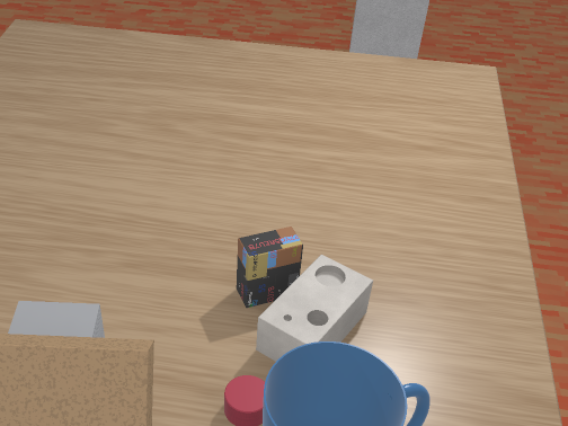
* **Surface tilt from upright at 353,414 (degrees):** 5
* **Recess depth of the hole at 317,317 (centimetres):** 1.8
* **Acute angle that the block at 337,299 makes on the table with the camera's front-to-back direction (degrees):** 31
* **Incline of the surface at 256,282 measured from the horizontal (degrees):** 90
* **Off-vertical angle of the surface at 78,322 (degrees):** 90
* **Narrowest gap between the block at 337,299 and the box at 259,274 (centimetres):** 0.9
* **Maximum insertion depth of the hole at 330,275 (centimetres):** 0.8
